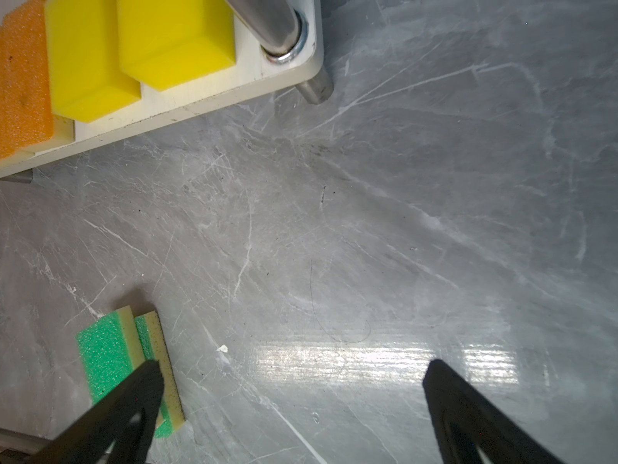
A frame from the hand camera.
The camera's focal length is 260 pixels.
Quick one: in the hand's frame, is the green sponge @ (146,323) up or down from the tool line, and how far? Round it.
In the gripper's frame, the vertical correction needed to align with the green sponge @ (146,323) is 5 inches down.
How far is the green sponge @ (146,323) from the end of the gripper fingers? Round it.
The straight-line distance between the gripper tips and the green sponge @ (146,323) is 10 inches.
